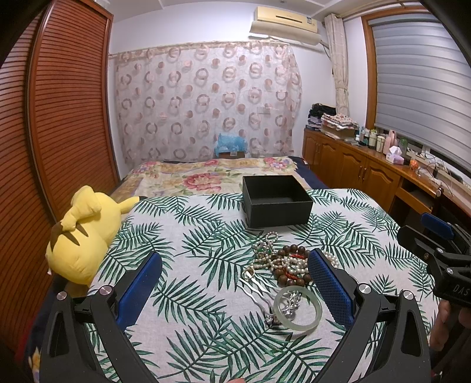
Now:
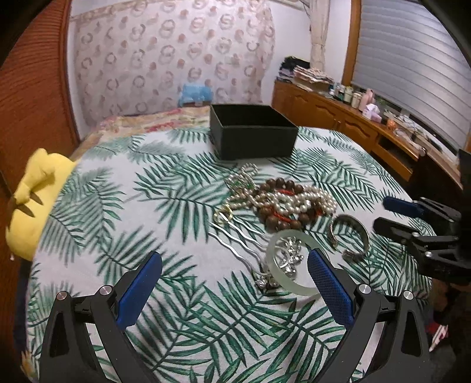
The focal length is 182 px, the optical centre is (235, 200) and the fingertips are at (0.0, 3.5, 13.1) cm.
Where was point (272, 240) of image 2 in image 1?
[280, 292]
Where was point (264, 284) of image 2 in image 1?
[270, 321]
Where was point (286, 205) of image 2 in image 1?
[295, 267]
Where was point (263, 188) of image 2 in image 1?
[279, 253]
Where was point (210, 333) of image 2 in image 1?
[229, 348]
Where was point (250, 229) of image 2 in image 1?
[266, 284]
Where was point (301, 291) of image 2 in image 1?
[296, 328]
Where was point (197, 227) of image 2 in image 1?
[229, 280]
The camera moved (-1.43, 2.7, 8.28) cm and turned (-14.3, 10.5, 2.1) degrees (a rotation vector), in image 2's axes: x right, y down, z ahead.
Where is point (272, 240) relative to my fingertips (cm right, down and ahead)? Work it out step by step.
Same point in image 1: (280, 292)
Lens distortion: too large to triangulate
Depth ≈ 16.5 cm
Right of the camera = (x - centre x) * depth / focal length = (272 - 235) * 16.5 / 182 = 3.4 cm
Down from the camera = (y - centre y) * depth / focal length = (240 - 200) * 16.5 / 182 = 3.6 cm
Offset = (right, down, depth) - fingertips = (3.4, 3.6, 16.5) - (0.0, 3.5, 13.1) = (3.4, 0.1, 3.4) cm
Would closing now pinch that exact spot? no
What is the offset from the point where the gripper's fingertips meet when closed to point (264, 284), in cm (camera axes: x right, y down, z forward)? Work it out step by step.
Same point in image 1: (270, 321)
Lens distortion: too large to triangulate
Depth ≈ 14.3 cm
Right of the camera ≈ 2.5 cm
Down from the camera ≈ 7.2 cm
Offset = (right, down, depth) - fingertips = (2.5, 7.2, 14.3) - (0.0, 3.5, 13.1) = (2.5, 3.7, 1.2) cm
Would closing now pinch that exact spot? no
